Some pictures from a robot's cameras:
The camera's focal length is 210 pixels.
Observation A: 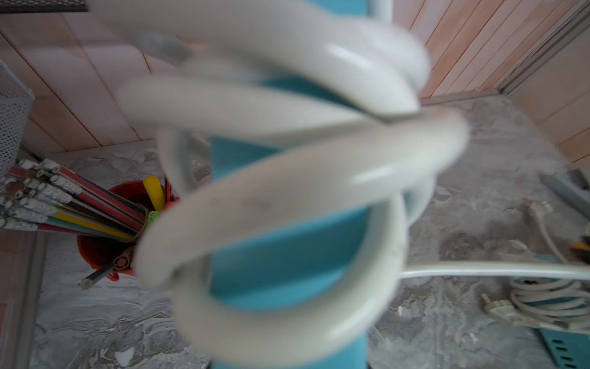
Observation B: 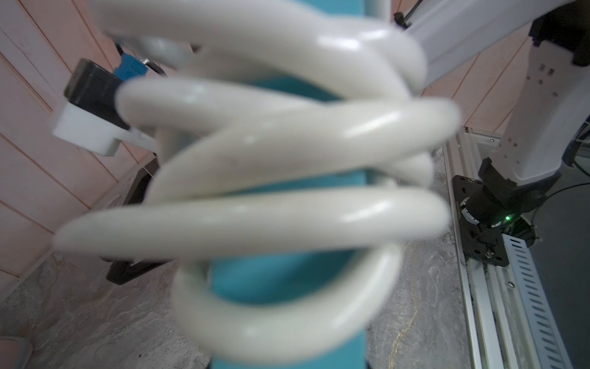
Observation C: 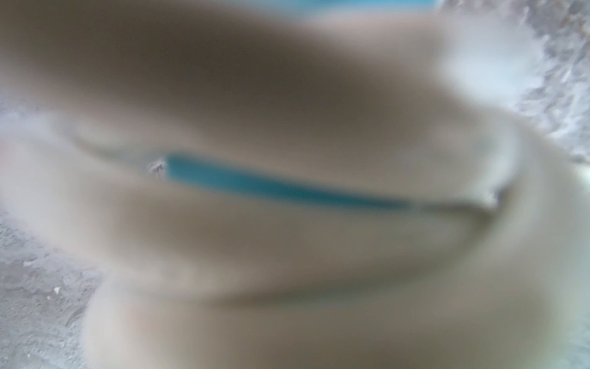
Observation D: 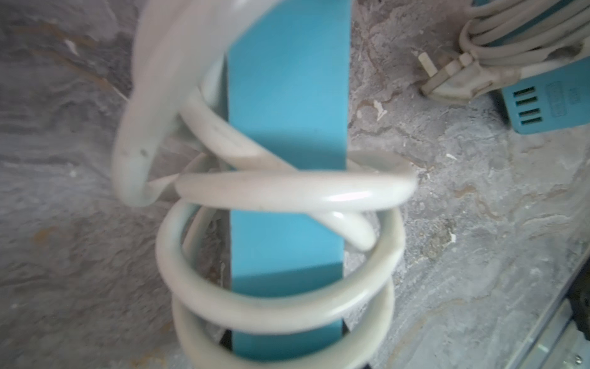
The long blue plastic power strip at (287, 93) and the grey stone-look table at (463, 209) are 21 cm apart.
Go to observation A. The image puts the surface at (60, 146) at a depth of 32 cm.
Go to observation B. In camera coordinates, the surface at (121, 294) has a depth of 33 cm.
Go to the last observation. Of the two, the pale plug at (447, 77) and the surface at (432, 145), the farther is the surface at (432, 145).
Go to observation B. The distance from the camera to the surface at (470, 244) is 41 cm.
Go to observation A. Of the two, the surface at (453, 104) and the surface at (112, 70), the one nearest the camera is the surface at (112, 70).
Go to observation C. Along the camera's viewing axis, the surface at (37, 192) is 11 cm out.
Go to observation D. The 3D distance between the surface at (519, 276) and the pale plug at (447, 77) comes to 21 cm.
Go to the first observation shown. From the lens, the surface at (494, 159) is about 52 cm away.
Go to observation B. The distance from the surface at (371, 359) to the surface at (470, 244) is 28 cm.
